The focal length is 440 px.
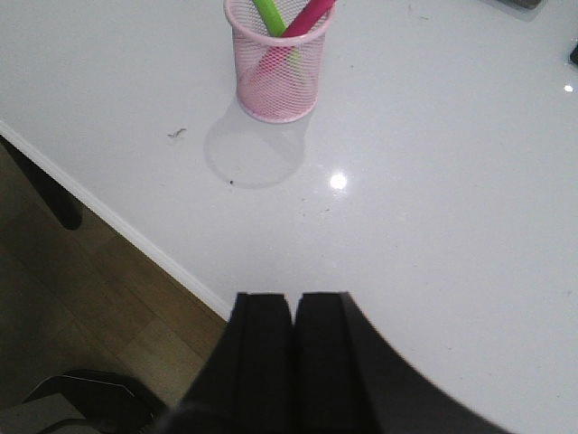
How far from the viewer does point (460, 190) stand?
0.397 m

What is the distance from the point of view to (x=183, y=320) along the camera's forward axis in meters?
1.072

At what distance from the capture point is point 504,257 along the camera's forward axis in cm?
36.7

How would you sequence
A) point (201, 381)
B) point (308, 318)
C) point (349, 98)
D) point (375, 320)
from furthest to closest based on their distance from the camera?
point (349, 98) → point (375, 320) → point (308, 318) → point (201, 381)

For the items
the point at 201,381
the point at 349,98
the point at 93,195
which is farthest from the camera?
the point at 349,98

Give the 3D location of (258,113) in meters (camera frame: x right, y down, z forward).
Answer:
(-0.026, -0.088, 0.420)

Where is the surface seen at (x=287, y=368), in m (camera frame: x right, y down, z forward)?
(0.000, 0.031, 0.086)

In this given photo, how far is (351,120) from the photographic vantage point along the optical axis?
432mm

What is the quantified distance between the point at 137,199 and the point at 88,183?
0.046 metres

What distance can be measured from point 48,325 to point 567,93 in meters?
1.111

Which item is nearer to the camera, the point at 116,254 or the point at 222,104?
the point at 222,104

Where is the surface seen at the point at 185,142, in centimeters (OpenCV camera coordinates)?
(-9.3, -5.9, 41.3)

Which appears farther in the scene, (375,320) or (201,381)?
(375,320)

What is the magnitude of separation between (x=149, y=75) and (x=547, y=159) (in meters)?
0.393

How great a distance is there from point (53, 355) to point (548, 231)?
1.041 m

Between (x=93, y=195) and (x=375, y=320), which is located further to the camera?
(x=93, y=195)

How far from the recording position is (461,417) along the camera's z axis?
71 mm

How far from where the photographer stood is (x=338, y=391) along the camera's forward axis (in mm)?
81

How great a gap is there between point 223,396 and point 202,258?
11.31 inches

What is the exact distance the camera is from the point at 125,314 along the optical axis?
1.075m

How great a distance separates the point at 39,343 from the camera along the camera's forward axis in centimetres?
103.6

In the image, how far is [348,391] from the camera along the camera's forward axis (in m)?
0.082

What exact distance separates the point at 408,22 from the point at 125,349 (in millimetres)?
911
